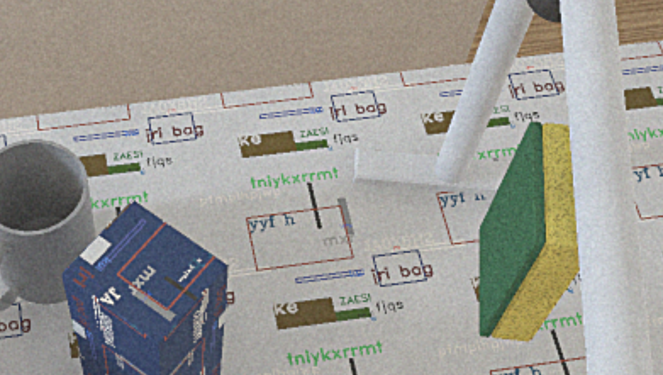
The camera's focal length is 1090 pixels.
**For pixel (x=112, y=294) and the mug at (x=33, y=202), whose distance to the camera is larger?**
The mug at (x=33, y=202).

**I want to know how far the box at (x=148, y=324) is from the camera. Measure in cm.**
62 cm.

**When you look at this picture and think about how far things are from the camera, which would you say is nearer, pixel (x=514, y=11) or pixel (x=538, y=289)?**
Pixel (x=538, y=289).

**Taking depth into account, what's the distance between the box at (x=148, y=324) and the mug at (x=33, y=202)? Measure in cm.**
28 cm.

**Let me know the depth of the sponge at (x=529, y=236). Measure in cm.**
55 cm.

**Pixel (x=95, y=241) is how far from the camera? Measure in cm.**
65 cm.

